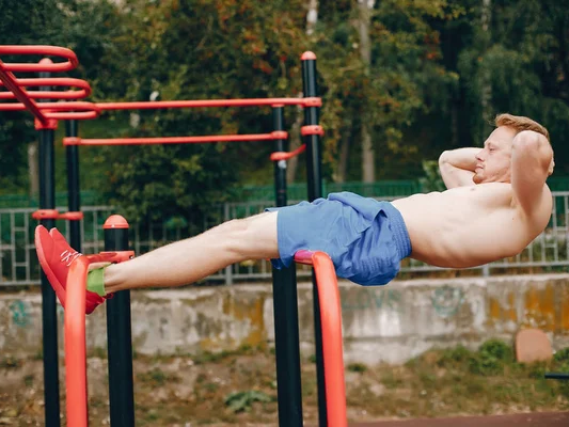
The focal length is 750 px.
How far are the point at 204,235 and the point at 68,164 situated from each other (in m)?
2.05

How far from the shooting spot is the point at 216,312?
6211 mm

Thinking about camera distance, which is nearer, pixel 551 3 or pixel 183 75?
pixel 183 75

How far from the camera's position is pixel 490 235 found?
2464 mm

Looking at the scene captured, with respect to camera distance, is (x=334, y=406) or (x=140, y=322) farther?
(x=140, y=322)

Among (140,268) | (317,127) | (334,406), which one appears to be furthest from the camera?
(317,127)

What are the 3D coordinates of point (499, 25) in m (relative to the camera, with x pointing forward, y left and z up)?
(11.42, -3.27, 2.87)

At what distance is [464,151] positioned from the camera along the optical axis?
116 inches

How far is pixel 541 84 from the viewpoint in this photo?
1230cm

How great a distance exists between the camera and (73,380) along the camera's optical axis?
1.79m

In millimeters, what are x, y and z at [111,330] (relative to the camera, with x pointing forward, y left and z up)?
(2408, 551, -373)

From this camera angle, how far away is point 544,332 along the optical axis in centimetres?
619

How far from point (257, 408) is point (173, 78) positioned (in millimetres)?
3294

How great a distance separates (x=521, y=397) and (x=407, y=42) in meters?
5.39

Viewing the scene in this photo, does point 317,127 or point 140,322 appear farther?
point 140,322

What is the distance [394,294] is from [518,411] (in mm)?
1337

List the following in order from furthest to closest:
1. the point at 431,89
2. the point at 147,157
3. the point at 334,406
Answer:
the point at 431,89
the point at 147,157
the point at 334,406

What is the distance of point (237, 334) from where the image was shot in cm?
622

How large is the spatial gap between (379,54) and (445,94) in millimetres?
1586

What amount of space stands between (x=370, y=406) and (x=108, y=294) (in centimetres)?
376

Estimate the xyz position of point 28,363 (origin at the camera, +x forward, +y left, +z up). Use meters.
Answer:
(6.10, 2.07, -1.21)

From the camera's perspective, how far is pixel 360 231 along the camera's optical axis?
93.9 inches

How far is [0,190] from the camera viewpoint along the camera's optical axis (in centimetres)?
995
